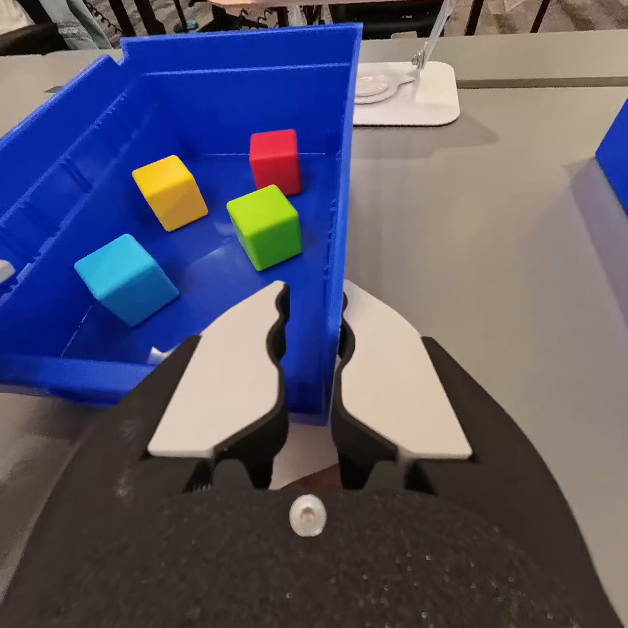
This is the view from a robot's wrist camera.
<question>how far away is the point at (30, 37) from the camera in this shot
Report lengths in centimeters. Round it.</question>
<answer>approx. 78 centimeters</answer>
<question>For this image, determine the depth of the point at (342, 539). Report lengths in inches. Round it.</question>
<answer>approx. 2 inches</answer>
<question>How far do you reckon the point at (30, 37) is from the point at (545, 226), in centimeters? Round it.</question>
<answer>approx. 127 centimeters</answer>
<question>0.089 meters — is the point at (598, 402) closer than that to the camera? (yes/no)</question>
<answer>no</answer>
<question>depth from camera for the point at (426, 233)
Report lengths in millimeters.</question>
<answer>approx. 250 millimeters</answer>
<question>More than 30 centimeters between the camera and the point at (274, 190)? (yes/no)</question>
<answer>no</answer>
